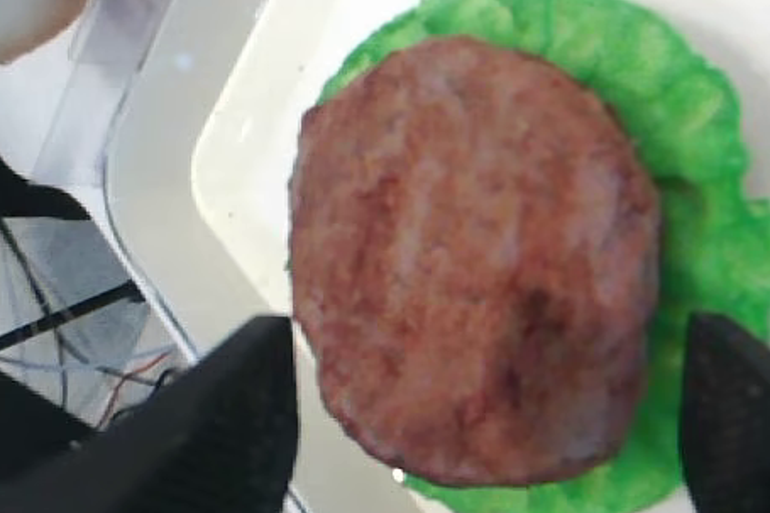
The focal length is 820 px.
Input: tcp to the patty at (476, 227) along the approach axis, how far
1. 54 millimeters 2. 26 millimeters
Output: 2.
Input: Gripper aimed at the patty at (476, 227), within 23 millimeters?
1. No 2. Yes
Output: 2.
